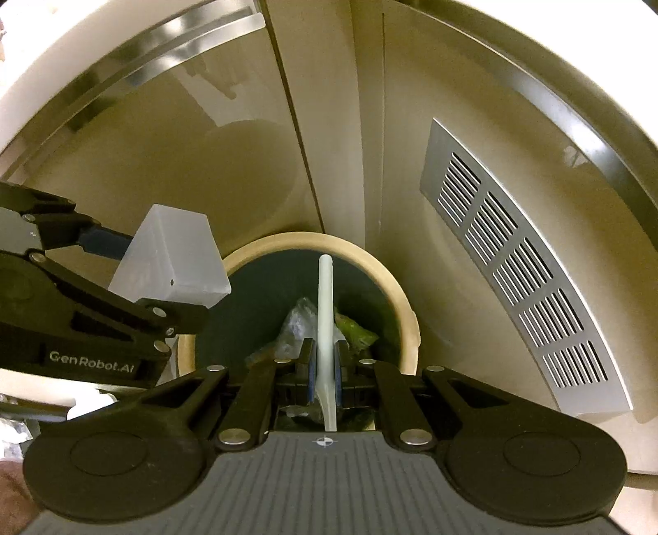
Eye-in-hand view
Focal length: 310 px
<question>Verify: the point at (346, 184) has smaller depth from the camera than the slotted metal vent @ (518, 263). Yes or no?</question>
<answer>No.</answer>
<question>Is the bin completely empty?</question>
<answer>No, it isn't.</answer>
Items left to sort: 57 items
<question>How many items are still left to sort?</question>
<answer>57 items</answer>
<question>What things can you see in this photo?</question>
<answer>A round bin with some rubbish in it, a slotted grey vent, glossy beige cabinet panels, a translucent white container, a thin pale stick-like object and black robot grippers.</answer>
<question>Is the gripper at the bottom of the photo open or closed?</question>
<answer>It is nearly closed, with its fingers around a thin pale object.</answer>
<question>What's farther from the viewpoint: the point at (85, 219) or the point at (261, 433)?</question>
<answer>The point at (85, 219).</answer>
